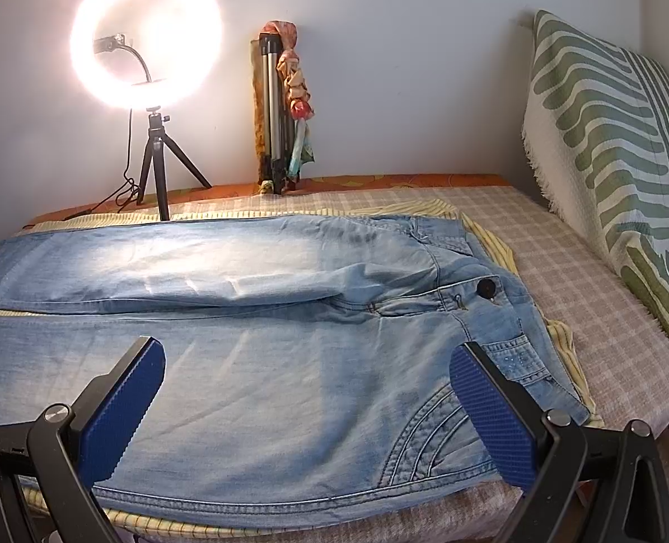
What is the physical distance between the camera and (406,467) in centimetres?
23.2

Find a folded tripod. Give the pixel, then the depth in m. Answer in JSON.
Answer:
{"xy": [273, 115], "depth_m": 0.591}

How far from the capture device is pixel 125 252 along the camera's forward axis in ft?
1.549

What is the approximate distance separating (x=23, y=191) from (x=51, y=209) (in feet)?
0.342

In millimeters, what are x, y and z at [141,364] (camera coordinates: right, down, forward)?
(-54, 28, 86)

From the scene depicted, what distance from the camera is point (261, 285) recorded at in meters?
0.394

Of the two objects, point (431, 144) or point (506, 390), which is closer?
point (506, 390)

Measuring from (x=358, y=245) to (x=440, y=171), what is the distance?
44.9cm

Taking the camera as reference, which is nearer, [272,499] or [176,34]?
[272,499]

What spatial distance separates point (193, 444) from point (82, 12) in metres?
0.784

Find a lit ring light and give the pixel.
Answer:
[147,38]

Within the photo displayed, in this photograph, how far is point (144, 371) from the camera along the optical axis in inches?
3.46

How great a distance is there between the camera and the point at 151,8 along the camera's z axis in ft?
1.460

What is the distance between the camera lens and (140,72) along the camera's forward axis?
532 millimetres

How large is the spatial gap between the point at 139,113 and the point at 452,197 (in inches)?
26.55

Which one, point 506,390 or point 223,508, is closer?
point 506,390

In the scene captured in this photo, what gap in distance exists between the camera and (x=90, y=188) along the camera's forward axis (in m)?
0.655

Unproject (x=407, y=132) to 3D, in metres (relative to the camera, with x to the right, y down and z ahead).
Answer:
(0.169, -0.312, 0.730)

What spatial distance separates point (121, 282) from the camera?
0.404 metres
